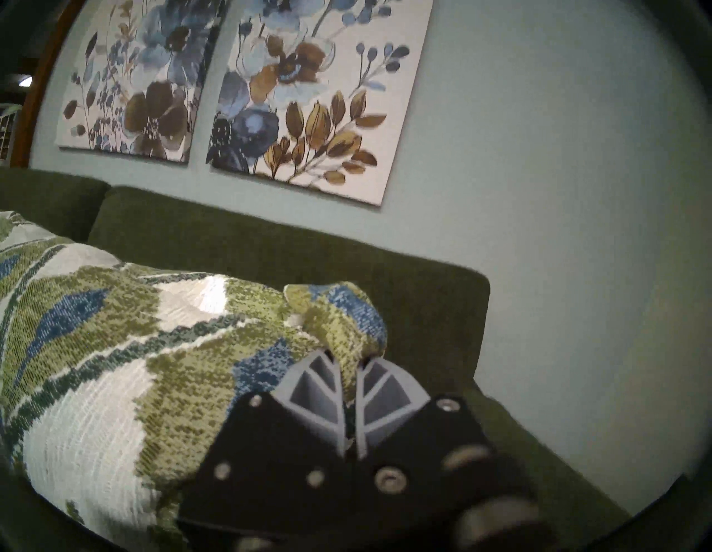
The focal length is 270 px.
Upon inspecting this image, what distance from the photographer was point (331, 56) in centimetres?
77.3

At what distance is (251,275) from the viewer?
56.2cm

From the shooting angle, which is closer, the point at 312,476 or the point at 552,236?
the point at 312,476

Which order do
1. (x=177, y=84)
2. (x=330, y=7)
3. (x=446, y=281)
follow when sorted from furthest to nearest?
(x=177, y=84)
(x=330, y=7)
(x=446, y=281)

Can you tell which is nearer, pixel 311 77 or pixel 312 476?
pixel 312 476

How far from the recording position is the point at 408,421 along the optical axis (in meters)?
0.071

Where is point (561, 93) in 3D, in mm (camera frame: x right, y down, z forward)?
(723, -622, 760)

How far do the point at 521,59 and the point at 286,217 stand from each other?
0.968 meters

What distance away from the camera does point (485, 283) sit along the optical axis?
63.7 centimetres

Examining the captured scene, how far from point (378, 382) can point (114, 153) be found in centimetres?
133.6

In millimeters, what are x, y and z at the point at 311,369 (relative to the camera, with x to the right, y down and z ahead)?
(-15, 35, 98)

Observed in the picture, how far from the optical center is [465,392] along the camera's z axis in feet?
1.756

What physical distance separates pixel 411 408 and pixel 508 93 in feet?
3.508

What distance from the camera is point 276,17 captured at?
2.456ft

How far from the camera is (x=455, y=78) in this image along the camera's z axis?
0.785 metres

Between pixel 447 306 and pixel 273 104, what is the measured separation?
0.804 meters

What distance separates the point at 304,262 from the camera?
1.914 ft

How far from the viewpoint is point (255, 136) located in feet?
2.765

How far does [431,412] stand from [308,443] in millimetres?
35

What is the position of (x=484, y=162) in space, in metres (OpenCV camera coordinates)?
(0.433, -0.362, 0.836)

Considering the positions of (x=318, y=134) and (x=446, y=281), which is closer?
(x=446, y=281)

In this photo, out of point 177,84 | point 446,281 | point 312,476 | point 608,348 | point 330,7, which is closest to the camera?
point 312,476

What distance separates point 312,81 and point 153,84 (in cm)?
60.8
